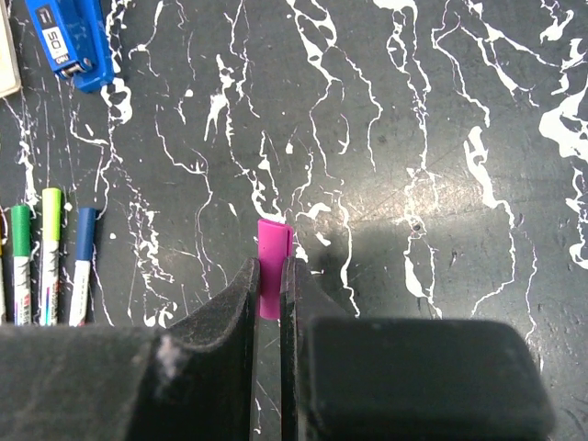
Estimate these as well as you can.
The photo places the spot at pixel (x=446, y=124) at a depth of 233 mm.
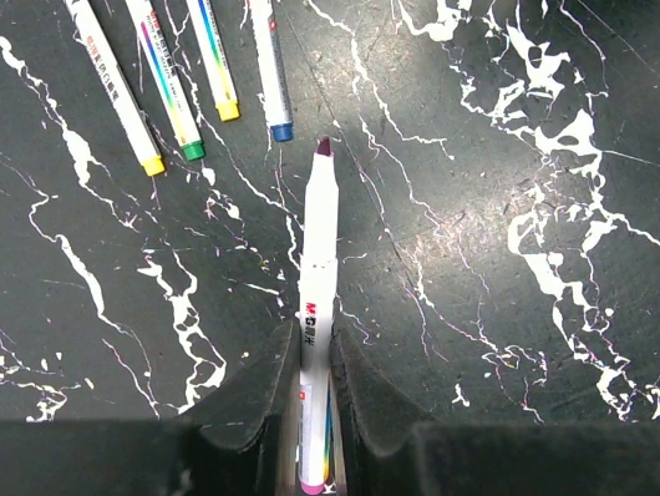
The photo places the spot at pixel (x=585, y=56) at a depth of 230 mm.
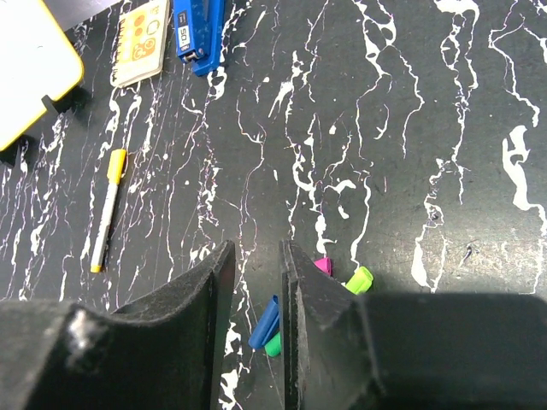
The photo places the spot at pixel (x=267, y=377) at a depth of 253 mm.
